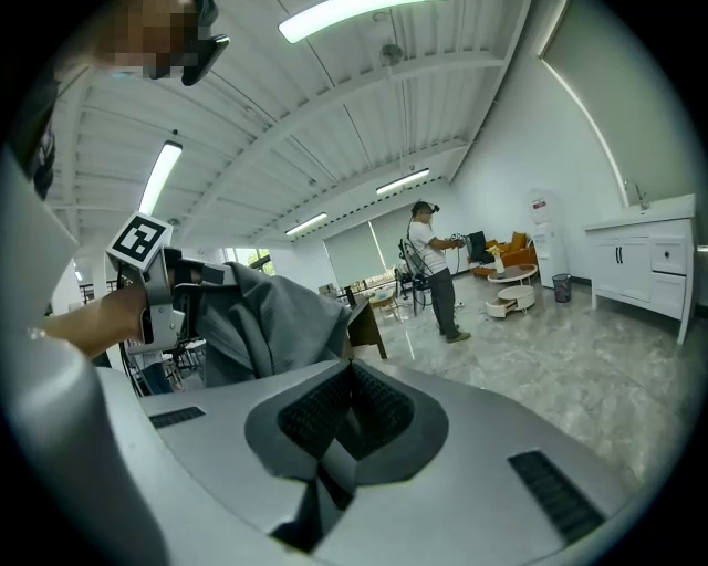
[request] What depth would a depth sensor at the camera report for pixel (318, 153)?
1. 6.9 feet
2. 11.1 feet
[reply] 1
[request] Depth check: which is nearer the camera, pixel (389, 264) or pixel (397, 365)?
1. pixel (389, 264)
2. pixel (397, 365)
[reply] 2
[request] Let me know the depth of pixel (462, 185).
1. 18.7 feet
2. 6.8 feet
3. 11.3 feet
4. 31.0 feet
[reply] 3
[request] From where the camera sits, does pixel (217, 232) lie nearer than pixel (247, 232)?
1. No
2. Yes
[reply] 2
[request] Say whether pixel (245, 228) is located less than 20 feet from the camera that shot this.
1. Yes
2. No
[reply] 1
